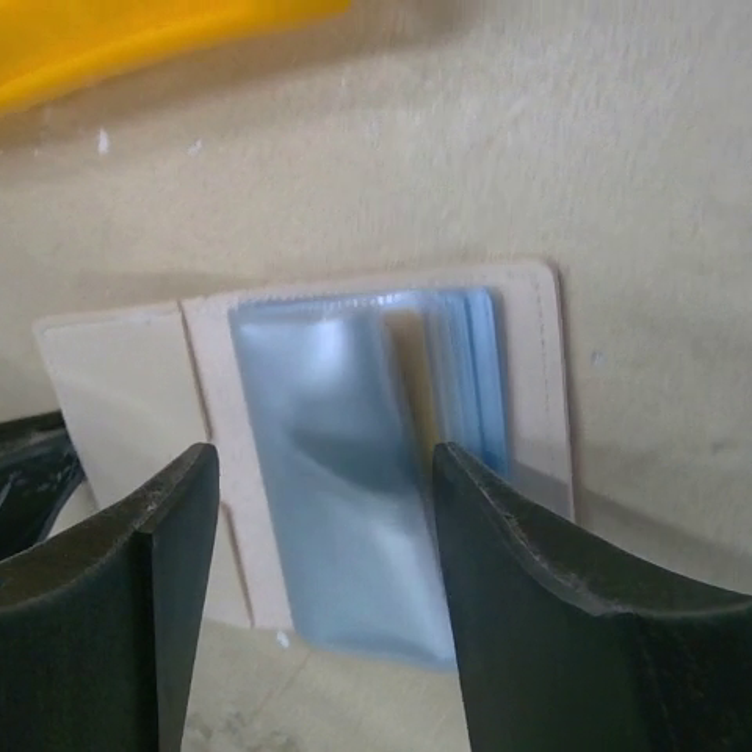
In the direction the gripper is pointing, how far off is the tan strip @ 411,353? Report lengths in mm. Tell me briefly.
Answer:
Approximately 23 millimeters.
For alignment with the tan strip @ 411,353, what lateral step should the arm take? Report lengths in mm. Tell me briefly.
Answer:
20 millimeters to the right, roughly.
